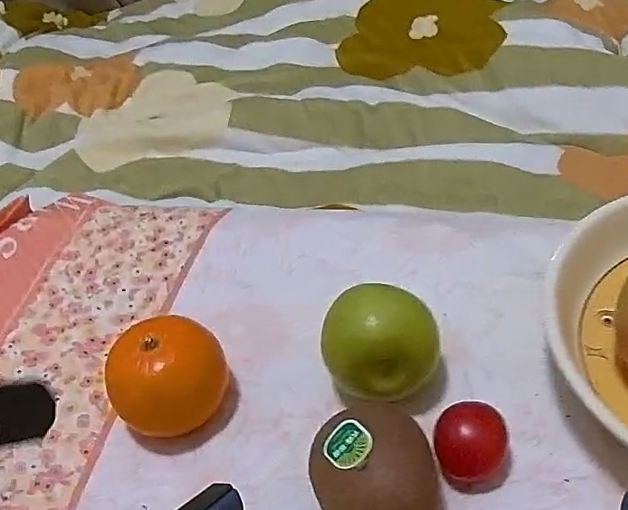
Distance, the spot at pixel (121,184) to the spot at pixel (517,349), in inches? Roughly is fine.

27 in

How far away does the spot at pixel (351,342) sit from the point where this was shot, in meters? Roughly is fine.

0.28 m

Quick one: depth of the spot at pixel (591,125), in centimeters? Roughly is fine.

77 cm

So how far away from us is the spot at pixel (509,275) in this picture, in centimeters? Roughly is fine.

35 cm

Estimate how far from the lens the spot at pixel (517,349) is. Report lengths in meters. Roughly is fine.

0.31 m

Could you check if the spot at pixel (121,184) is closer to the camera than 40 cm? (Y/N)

N

